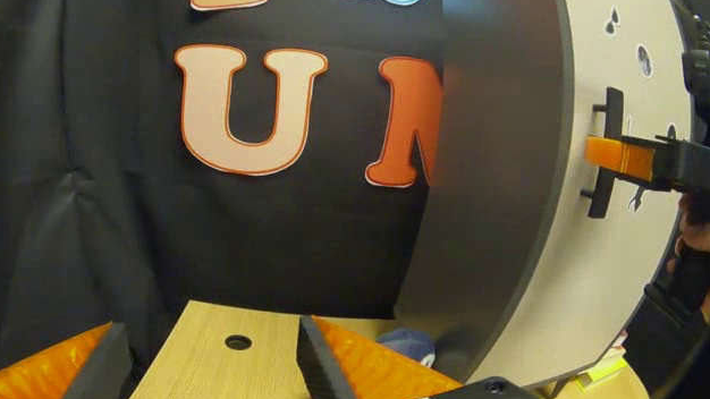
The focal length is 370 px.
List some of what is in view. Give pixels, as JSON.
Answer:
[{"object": "handle", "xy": [602, 194]}]

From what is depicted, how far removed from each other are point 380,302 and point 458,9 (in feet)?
2.456

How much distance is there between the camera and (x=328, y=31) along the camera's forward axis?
72.0cm

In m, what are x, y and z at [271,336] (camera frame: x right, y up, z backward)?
(-0.160, -0.348, -0.747)

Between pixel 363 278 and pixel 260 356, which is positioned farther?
pixel 363 278

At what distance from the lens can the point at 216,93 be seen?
713mm

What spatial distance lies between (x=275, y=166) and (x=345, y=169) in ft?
0.509

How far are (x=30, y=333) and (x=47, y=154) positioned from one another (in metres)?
0.500

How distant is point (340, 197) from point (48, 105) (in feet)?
2.271

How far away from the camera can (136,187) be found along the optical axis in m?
0.762

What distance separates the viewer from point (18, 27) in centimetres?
40.9

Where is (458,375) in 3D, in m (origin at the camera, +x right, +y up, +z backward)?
(0.168, -0.266, -0.434)

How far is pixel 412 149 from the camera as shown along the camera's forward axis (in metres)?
0.798

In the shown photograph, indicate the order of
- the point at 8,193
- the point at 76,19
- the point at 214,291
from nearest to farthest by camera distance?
the point at 8,193 → the point at 76,19 → the point at 214,291

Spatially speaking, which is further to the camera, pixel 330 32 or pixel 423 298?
pixel 330 32

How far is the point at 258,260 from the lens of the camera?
2.744 feet

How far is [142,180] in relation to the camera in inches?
29.83

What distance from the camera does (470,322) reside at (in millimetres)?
458
